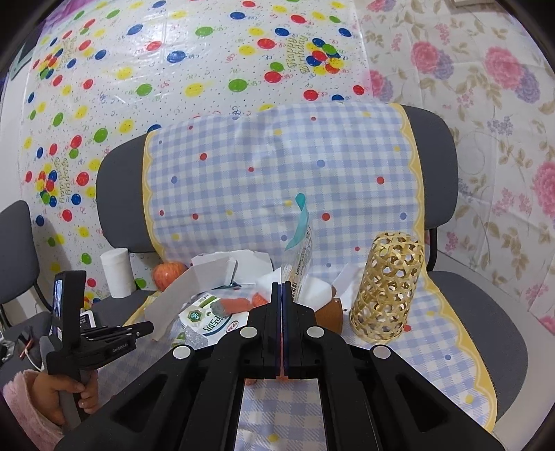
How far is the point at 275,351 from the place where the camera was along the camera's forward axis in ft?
0.235

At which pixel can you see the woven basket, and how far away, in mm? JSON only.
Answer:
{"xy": [389, 288], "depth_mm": 209}

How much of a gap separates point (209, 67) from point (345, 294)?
2.145ft

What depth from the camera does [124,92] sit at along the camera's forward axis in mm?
380

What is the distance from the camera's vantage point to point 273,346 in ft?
0.243

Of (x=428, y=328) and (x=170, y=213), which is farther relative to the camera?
(x=170, y=213)

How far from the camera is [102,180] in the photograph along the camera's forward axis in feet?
1.270

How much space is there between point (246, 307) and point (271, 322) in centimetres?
18.8

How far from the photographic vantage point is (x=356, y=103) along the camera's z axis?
1.177ft

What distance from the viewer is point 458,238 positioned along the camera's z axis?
0.431m

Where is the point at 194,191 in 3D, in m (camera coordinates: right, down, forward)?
(-0.163, -0.085, 0.379)

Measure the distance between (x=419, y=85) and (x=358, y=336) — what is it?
0.659 m

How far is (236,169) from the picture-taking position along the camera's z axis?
1.215ft

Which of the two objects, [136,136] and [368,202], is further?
[136,136]

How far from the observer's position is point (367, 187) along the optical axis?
0.368 m

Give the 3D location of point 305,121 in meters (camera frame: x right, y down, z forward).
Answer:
(0.049, -0.218, 0.365)

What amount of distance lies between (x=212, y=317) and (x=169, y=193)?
264 millimetres

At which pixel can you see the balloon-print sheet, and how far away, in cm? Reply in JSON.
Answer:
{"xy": [173, 69], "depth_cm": 40.4}

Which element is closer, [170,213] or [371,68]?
[170,213]
